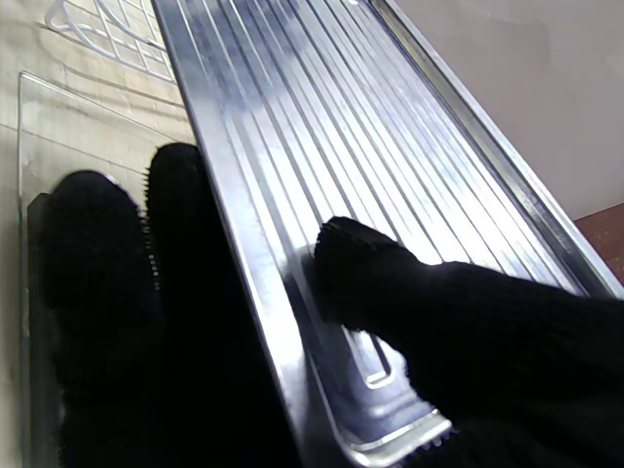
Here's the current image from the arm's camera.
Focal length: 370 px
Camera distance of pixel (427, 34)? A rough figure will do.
Roughly 22 inches from the viewpoint.
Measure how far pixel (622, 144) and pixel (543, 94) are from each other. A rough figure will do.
About 5 inches, straight-line.
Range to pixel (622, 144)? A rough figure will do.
16 inches or so.
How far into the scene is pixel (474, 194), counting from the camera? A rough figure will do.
About 6 inches.
